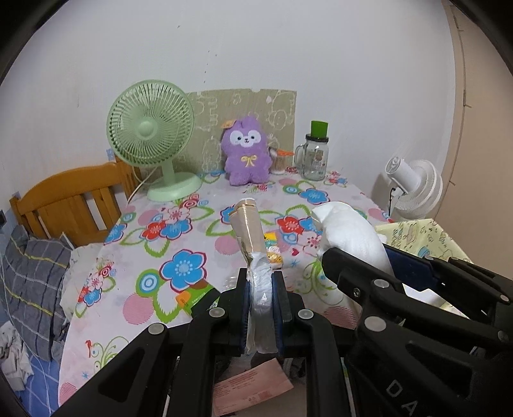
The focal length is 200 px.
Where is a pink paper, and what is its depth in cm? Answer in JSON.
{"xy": [253, 388], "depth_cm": 14.2}
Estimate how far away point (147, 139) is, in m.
0.353
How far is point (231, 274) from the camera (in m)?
0.303
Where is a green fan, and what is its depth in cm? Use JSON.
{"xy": [154, 141], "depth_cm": 36.5}
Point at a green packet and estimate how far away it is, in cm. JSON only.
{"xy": [195, 298], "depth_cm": 23.7}
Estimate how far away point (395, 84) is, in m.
0.536
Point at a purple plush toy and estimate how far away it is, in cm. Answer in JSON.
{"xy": [247, 153], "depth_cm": 53.0}
